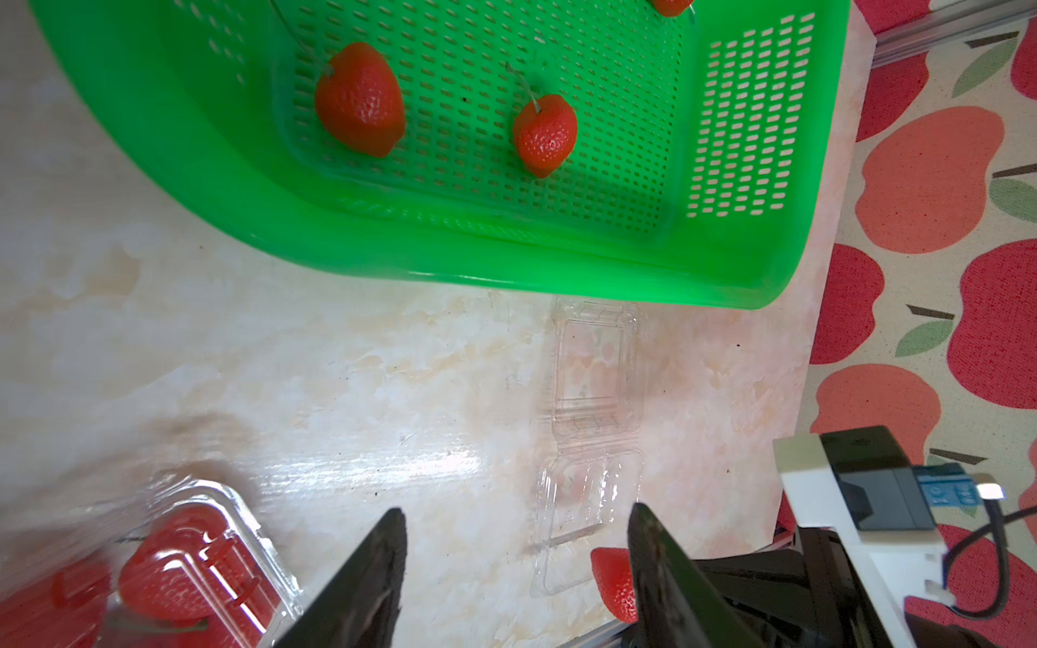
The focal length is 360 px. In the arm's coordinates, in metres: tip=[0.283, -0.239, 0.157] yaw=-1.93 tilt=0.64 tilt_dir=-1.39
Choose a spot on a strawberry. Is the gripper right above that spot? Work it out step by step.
Strawberry: pixel (358, 100)
Where the gripper would land: (383, 376)
Gap right in the image: about -0.011 m
Gap up in the image: about 0.129 m
Image right, in the arm's axes = (cos(yaw), sin(yaw)) = (cos(-1.93), sin(-1.93)) = (-0.352, -0.936)
Image up, in the arm's axes = (-sin(yaw), cos(yaw)) = (0.936, -0.352)
Move = gap right * image right + gap up * image up = -0.011 * (-0.352, -0.936) + 0.129 * (0.936, -0.352) = (0.125, -0.035) m
Target = tip + move = (0.283, -0.239) + (0.125, -0.035) = (0.408, -0.274) m
Distance to move = sqrt(0.125^2 + (-0.035)^2) = 0.130 m
Lined up (within 0.02 m)? 0.130 >= 0.02, so no
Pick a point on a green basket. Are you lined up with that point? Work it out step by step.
Green basket: pixel (671, 214)
Where the gripper would land: (383, 376)
Gap right in the image: about 0.249 m
Gap up in the image: about 0.100 m
Image right, in the arm's axes = (cos(yaw), sin(yaw)) = (cos(-1.93), sin(-1.93)) = (-0.352, -0.936)
Image up, in the arm's axes = (-sin(yaw), cos(yaw)) = (0.936, -0.352)
Move = gap right * image right + gap up * image up = 0.249 * (-0.352, -0.936) + 0.100 * (0.936, -0.352) = (0.006, -0.268) m
Target = tip + move = (0.283, -0.239) + (0.006, -0.268) = (0.289, -0.507) m
Distance to move = sqrt(0.006^2 + (-0.268)^2) = 0.268 m
Lined up (within 0.02 m)? 0.268 >= 0.02, so no
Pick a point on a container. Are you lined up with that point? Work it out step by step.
Container: pixel (167, 574)
Where the gripper would land: (383, 376)
Gap right in the image: about -0.094 m
Gap up in the image: about -0.051 m
Image right, in the arm's axes = (cos(yaw), sin(yaw)) = (cos(-1.93), sin(-1.93)) = (-0.352, -0.936)
Image up, in the arm's axes = (-sin(yaw), cos(yaw)) = (0.936, -0.352)
Move = gap right * image right + gap up * image up = -0.094 * (-0.352, -0.936) + (-0.051) * (0.936, -0.352) = (-0.015, 0.106) m
Target = tip + move = (0.283, -0.239) + (-0.015, 0.106) = (0.268, -0.133) m
Distance to move = sqrt((-0.015)^2 + 0.106^2) = 0.107 m
Lined up (within 0.02 m)? 0.107 >= 0.02, so no
